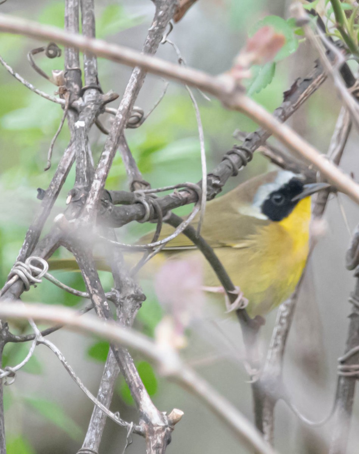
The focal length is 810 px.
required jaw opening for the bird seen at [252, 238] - 2 inches.
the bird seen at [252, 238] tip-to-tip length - 4 inches.
